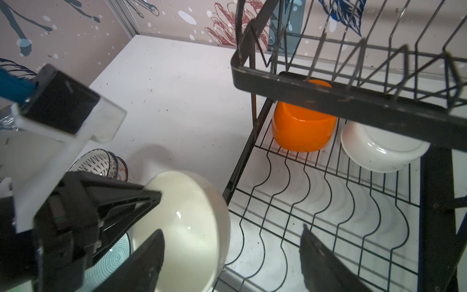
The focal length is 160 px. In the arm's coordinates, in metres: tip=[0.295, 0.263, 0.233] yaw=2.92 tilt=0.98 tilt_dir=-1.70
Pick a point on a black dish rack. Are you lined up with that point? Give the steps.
Black dish rack: at (406, 116)
Spot straight below the gripper: (248, 239)
Offset right in the image: about 0.095 m
Offset up in the image: about 0.050 m
Image right, in the arm's axes = (cos(yaw), sin(yaw)) = (cos(2.92), sin(2.92)) = (-0.976, 0.220)
Image up, in the arm's axes = (-sin(yaw), cos(yaw)) = (-0.220, -0.976)
Move = offset right * image right + offset up * image up = 0.095 * (-0.976, 0.220) + 0.050 * (-0.220, -0.976) = (-0.104, -0.028) m
Goal = tip + move = (0.295, 0.263) + (-0.104, -0.028) = (0.191, 0.235) m
Distance to move = sqrt((-0.104)^2 + (-0.028)^2) = 0.108 m
Lined up (within 0.02 m)? 0.108 >= 0.02, so no
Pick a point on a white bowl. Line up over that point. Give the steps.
White bowl: at (381, 150)
Spot straight below the gripper: (248, 239)
Offset right in the image: about 0.208 m
Offset up in the image: about 0.106 m
Image right, in the arm's axes = (cos(yaw), sin(yaw)) = (cos(2.92), sin(2.92)) = (-0.976, 0.220)
Image up, in the arm's axes = (-sin(yaw), cos(yaw)) = (-0.220, -0.976)
Move = offset right * image right + offset up * image up = 0.208 * (-0.976, 0.220) + 0.106 * (-0.220, -0.976) = (-0.226, -0.058) m
Goal = tip + move = (0.295, 0.263) + (-0.226, -0.058) = (0.069, 0.205) m
Distance to move = sqrt((-0.226)^2 + (-0.058)^2) = 0.233 m
Lined up before moving (within 0.02 m)? 0.233 >= 0.02, so no
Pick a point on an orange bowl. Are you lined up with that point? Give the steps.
Orange bowl: at (302, 127)
Spot straight below the gripper: (248, 239)
Offset right in the image: about 0.099 m
Offset up in the image: about 0.147 m
Image right, in the arm's axes = (cos(yaw), sin(yaw)) = (cos(2.92), sin(2.92)) = (-0.976, 0.220)
Image up, in the arm's axes = (-sin(yaw), cos(yaw)) = (-0.220, -0.976)
Move = offset right * image right + offset up * image up = 0.099 * (-0.976, 0.220) + 0.147 * (-0.220, -0.976) = (-0.129, -0.122) m
Goal = tip + move = (0.295, 0.263) + (-0.129, -0.122) = (0.166, 0.141) m
Distance to move = sqrt((-0.129)^2 + (-0.122)^2) = 0.178 m
Lined up (within 0.02 m)? 0.178 >= 0.02, so no
